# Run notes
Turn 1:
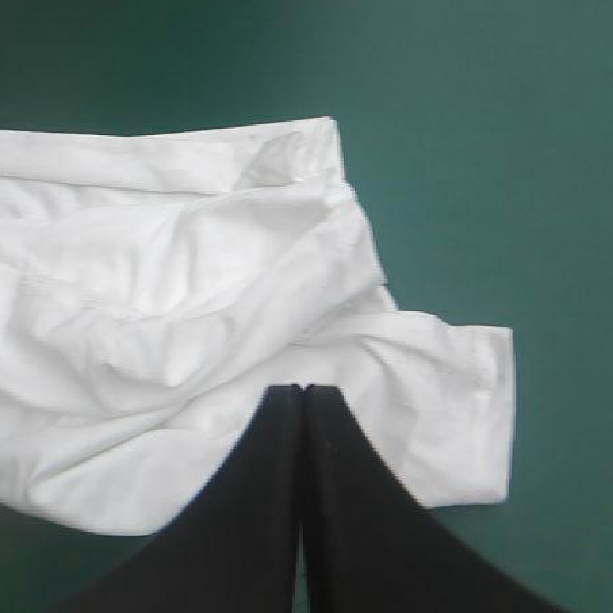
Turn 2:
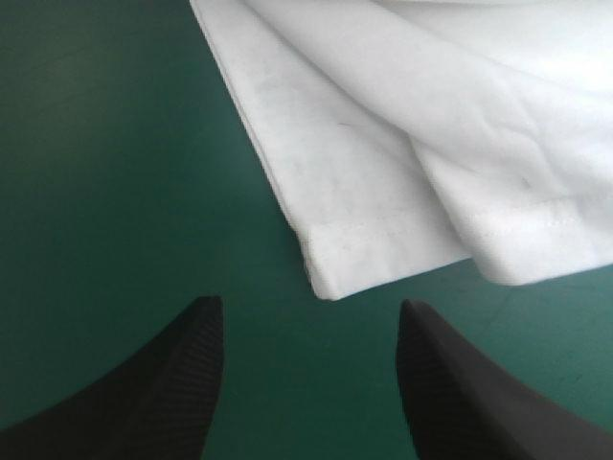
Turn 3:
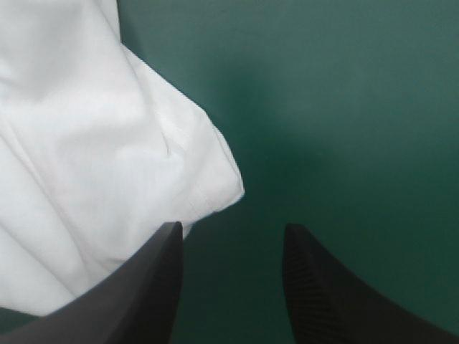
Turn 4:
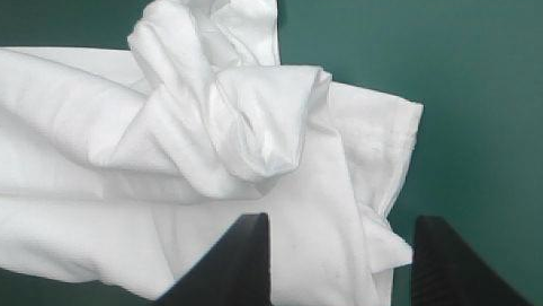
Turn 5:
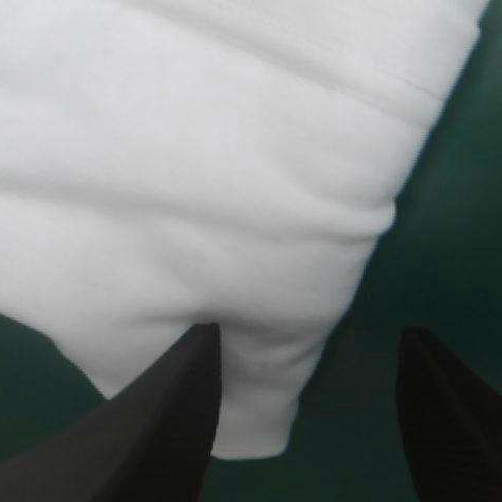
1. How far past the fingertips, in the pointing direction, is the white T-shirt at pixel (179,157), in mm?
7mm
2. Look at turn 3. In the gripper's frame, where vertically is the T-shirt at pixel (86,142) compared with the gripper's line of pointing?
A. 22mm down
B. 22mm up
B
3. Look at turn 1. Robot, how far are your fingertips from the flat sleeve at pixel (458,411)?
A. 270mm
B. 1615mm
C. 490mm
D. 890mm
A
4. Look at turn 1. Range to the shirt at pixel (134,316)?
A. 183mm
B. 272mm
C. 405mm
C
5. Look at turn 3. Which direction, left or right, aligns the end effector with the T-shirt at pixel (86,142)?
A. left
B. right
A
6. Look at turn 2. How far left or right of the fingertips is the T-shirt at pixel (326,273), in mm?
6mm to the right
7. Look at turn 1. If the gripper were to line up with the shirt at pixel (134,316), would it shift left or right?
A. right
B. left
B
